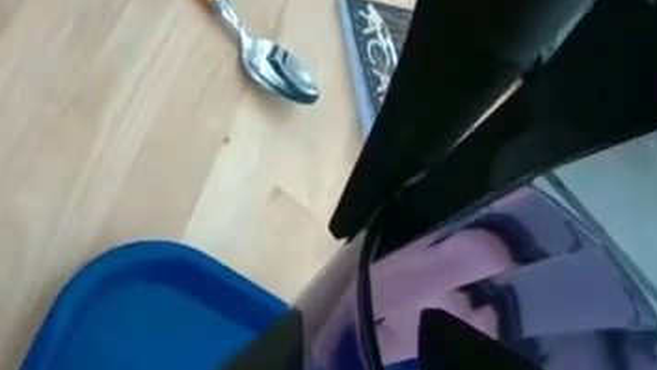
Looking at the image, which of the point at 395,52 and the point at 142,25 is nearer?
the point at 142,25

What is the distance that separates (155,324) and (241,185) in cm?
10.7

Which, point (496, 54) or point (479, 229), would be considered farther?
point (479, 229)

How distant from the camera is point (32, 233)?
298 millimetres

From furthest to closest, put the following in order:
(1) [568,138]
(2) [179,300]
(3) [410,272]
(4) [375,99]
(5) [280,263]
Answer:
1. (4) [375,99]
2. (5) [280,263]
3. (2) [179,300]
4. (3) [410,272]
5. (1) [568,138]

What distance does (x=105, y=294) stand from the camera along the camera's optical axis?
1.029 feet

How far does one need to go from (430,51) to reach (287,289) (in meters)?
0.303

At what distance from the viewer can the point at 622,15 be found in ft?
0.329

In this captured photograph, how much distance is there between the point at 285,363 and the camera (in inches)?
3.15

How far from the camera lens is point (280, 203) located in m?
0.409

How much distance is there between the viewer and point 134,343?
1.047 ft

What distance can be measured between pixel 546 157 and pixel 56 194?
0.896ft

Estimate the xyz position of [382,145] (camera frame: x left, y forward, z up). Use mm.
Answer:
(-10, 119, 7)

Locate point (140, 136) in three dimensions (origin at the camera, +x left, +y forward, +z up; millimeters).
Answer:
(111, 351, 28)

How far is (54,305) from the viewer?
0.278 m

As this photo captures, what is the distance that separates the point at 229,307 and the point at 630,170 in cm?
278.8

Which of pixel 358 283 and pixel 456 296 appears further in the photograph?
pixel 456 296

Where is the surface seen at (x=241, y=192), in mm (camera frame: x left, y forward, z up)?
(57, 390, -5)

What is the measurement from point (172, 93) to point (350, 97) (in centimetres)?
15.6

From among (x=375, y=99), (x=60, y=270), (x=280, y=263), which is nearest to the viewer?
(x=60, y=270)

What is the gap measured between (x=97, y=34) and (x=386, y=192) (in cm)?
28.2

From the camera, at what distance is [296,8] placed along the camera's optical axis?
459mm

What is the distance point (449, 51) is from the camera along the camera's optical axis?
113 mm
